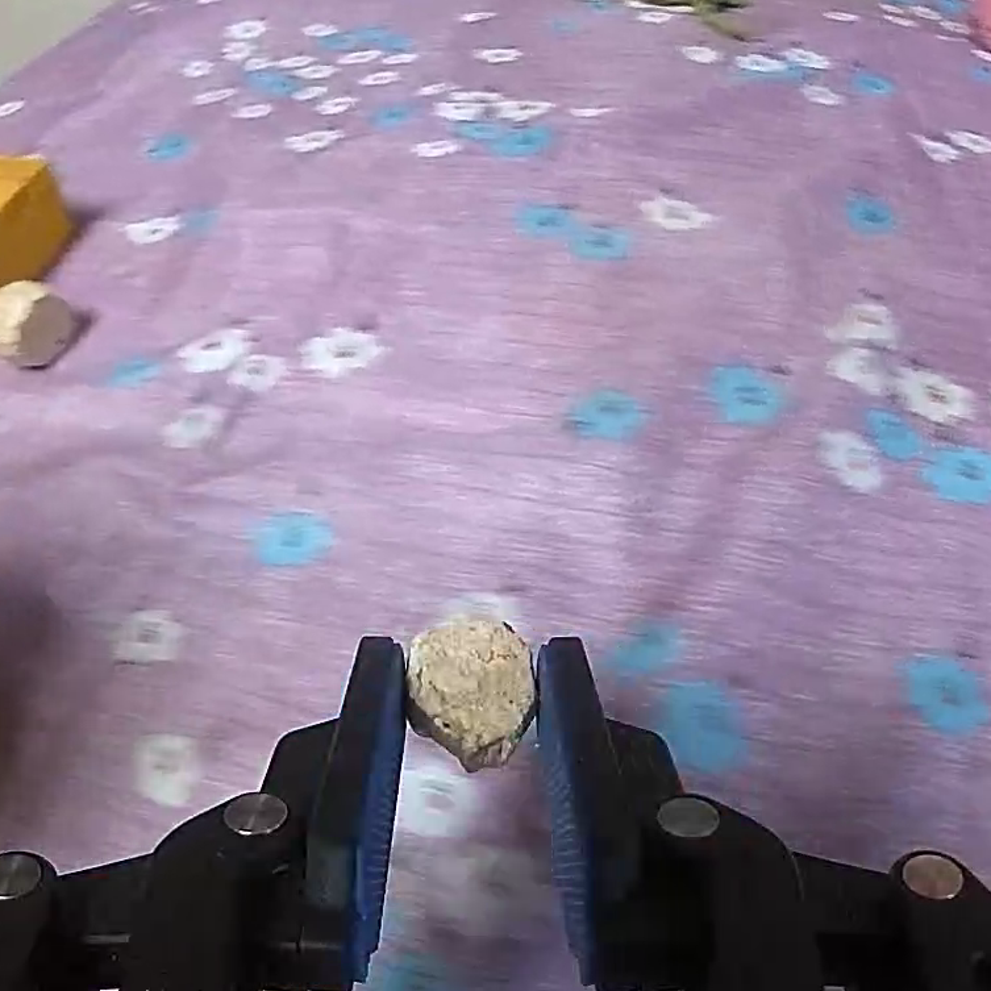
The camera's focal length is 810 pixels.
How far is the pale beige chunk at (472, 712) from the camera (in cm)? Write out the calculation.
True size: about 2.4 cm
Edges: (465, 615), (477, 771)
Size in pixels = sqrt((477 - 465)^2 + (771 - 615)^2) = 156 px
Depth = focal length * true size / size in pixels = 810 * 2.4 / 156 = 12.5 cm
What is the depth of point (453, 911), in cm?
14.5
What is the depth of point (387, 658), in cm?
11.5
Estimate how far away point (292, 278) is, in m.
0.288
